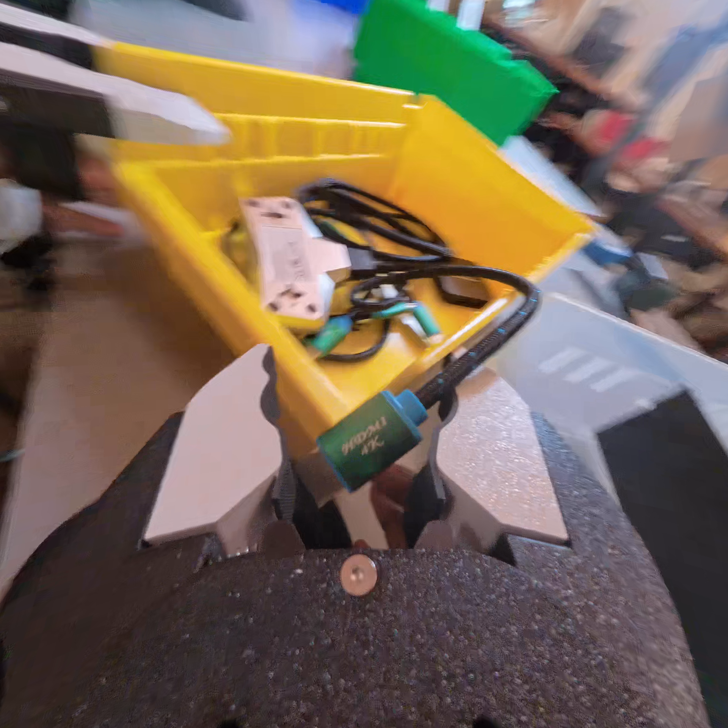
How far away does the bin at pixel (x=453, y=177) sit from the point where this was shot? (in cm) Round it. about 32 centimeters
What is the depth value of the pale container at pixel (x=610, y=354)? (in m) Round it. about 0.21 meters
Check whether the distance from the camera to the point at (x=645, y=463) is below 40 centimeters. yes
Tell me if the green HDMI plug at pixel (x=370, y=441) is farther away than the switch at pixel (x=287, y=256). no
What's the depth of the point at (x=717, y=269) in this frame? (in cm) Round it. about 124 centimeters
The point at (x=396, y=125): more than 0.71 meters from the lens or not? no
